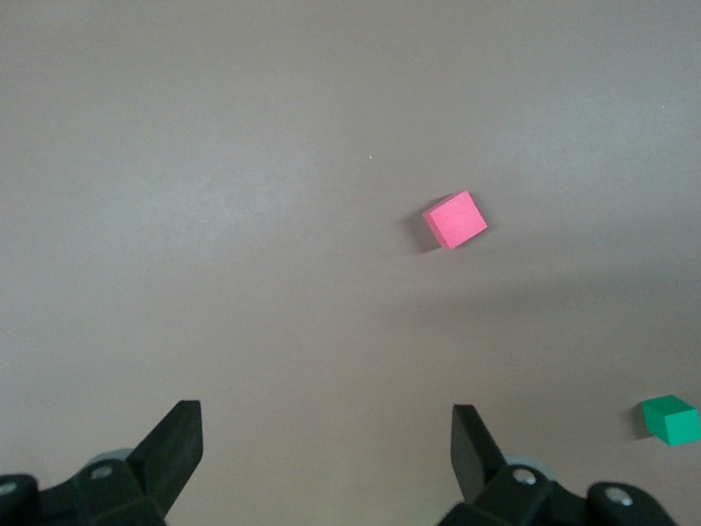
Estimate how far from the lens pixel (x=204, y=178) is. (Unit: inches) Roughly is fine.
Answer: That's 25 in.
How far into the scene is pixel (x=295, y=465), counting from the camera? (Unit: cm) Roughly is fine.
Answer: Maybe 68 cm.
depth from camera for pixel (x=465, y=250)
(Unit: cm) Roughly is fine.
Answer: It's about 64 cm away.
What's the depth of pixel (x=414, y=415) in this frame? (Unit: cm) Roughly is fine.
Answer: The depth is 67 cm.
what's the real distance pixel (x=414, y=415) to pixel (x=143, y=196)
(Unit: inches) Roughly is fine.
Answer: 21 in or so.
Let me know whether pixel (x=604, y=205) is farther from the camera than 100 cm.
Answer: No.
